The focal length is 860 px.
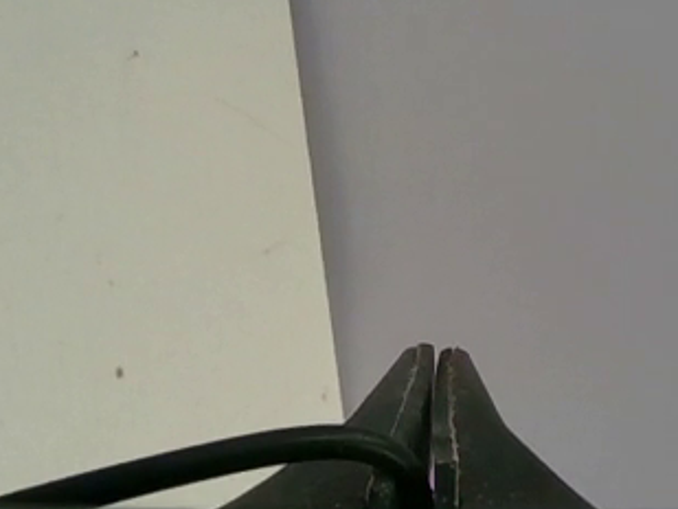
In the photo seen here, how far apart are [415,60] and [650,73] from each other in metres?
0.19

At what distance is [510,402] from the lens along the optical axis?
66.1 centimetres

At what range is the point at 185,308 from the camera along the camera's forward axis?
607 mm

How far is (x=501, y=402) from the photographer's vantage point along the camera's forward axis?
0.67 meters

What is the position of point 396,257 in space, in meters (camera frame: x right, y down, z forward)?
(0.048, 0.003, 0.707)

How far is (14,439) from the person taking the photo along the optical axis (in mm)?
500

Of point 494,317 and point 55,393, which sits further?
point 494,317

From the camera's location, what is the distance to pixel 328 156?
0.73 m

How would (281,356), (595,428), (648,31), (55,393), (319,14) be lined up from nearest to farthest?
(55,393)
(648,31)
(595,428)
(281,356)
(319,14)

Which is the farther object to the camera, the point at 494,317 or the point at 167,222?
the point at 494,317

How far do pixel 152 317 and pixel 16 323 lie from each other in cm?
9.6

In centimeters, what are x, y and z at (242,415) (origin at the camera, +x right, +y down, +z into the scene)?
(-6.8, 11.8, 64.2)

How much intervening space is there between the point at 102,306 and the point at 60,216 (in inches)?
2.37

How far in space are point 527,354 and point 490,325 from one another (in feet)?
0.12

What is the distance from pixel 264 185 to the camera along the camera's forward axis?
26.76 inches

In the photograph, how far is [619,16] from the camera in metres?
0.58

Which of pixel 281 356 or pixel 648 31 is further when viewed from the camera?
pixel 281 356

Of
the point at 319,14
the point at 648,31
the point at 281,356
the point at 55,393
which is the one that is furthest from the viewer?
the point at 319,14

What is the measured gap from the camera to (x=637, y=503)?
60.8cm

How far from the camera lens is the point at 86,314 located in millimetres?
545

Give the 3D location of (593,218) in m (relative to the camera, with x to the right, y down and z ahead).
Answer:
(0.184, -0.026, 0.605)

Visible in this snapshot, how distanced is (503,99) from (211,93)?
21.3 centimetres

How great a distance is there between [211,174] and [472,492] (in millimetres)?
566
